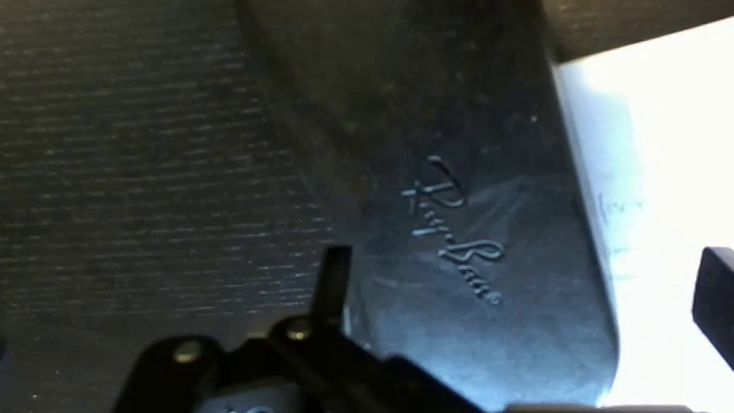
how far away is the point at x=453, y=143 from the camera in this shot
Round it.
15 cm.
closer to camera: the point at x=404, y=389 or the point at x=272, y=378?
The point at x=404, y=389.
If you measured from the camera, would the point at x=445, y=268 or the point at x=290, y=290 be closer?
The point at x=445, y=268.
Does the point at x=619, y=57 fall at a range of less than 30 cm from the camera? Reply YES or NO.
YES.
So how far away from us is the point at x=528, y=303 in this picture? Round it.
17 cm.
